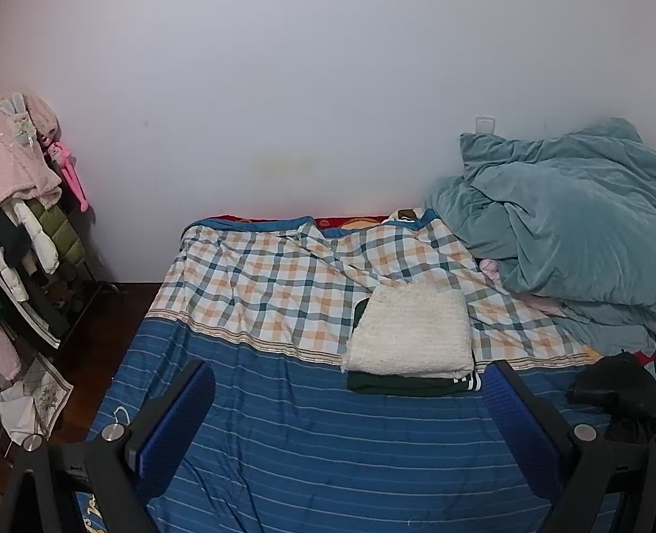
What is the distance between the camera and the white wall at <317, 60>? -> It's about 90.1 centimeters away.
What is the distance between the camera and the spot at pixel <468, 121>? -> It's about 96.4 centimeters away.
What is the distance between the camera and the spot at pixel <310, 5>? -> It's about 77.8 centimeters away.
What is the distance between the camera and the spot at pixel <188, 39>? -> It's about 86.1 centimeters away.
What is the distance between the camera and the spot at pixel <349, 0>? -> It's about 75.9 centimeters away.
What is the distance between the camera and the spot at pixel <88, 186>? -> It's about 130.4 centimeters away.
